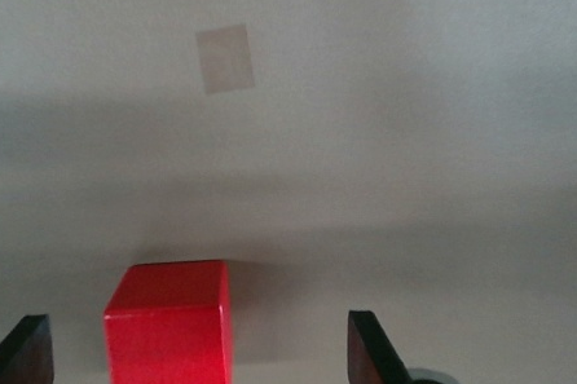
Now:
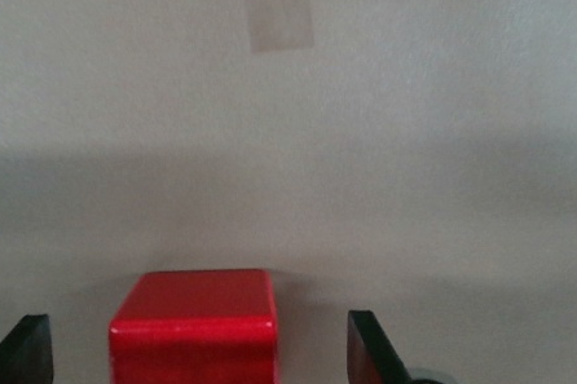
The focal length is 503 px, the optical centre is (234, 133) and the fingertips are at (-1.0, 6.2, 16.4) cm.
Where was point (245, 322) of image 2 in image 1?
[206, 308]
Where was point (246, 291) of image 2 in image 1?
[210, 281]
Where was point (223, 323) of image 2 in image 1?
[190, 309]
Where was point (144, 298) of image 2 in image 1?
[131, 288]
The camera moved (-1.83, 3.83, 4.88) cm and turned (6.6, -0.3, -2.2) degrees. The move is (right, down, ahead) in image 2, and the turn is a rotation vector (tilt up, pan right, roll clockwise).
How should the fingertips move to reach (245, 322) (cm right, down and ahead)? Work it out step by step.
Match in image 1: (206, 308)
Lens distortion: small
With the camera's turn undone = (206, 308) rotated by (-6.6, 0.3, 2.2) degrees = (199, 375)
Disparity in y = 375 - 322 = 53 px
Pixels from centre = 375 - 133 = 242 px
Depth = (focal length * move down - pixels from centre * move ahead) / disparity = (503 * 3.83 - 242 * 4.88) / 53 = (1926.49 - 1180.96) / 53 = 745.53 / 53 = 14.1 cm
Right of the camera = (x - centre x) * depth / focal length = (245 - 234) * 14.1 / 503 = 0.3 cm
Down from the camera = (y - centre y) * depth / focal length = (322 - 133) * 14.1 / 503 = 5.3 cm
From the fingertips = (right, down, depth) - fingertips = (0.3, 5.3, 14.1) - (-1.0, 6.2, 16.4) = (1.3, -0.9, -2.3) cm
Between the fingers? maybe
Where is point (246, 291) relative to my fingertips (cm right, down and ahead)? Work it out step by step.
Match in image 1: (210, 281)
Lens distortion: small
With the camera's turn undone = (210, 281) rotated by (-6.6, 0.3, 2.2) degrees = (205, 345)
Disparity in y = 345 - 291 = 54 px
Pixels from centre = 345 - 133 = 212 px
Depth = (focal length * move down - pixels from centre * move ahead) / disparity = (503 * 3.83 - 212 * 4.88) / 54 = (1926.49 - 1034.56) / 54 = 891.93 / 54 = 16.5 cm
Right of the camera = (x - centre x) * depth / focal length = (246 - 234) * 16.5 / 503 = 0.4 cm
Down from the camera = (y - centre y) * depth / focal length = (291 - 133) * 16.5 / 503 = 5.2 cm
From the fingertips = (right, down, depth) - fingertips = (0.4, 5.2, 16.5) - (-1.0, 6.2, 16.4) = (1.4, -1.0, 0.1) cm
Between the fingers? yes
